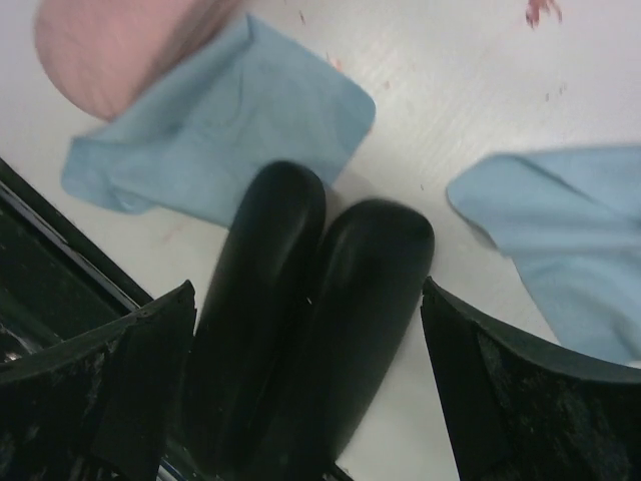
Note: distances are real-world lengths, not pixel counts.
the point at <328, 427> to the point at <260, 309> straight line: 0.068 m
camera depth of the point at <204, 347>: 0.193 m
the point at <328, 427> distance to camera: 0.187 m
depth reading for the point at <260, 309>: 0.173 m
camera range to the point at <458, 127>: 0.179 m
the point at <74, 117> depth from viewpoint: 0.219 m
the point at <204, 347> / the point at <458, 127> distance: 0.159 m
